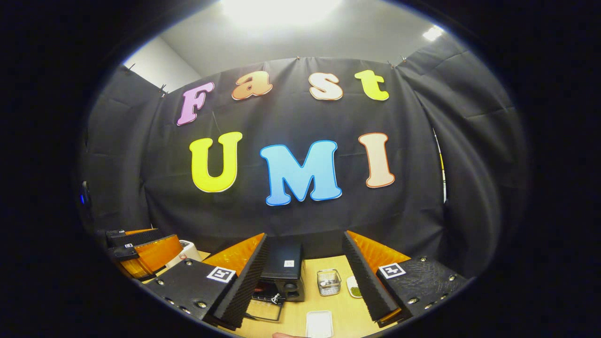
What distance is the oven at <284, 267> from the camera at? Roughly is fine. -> 36 centimetres.
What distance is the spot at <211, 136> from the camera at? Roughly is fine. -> 64 centimetres.
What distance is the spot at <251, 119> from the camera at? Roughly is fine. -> 65 centimetres.
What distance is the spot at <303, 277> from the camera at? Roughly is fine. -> 36 centimetres.
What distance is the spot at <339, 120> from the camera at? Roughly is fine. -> 66 centimetres.
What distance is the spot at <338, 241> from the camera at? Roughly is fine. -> 63 centimetres.
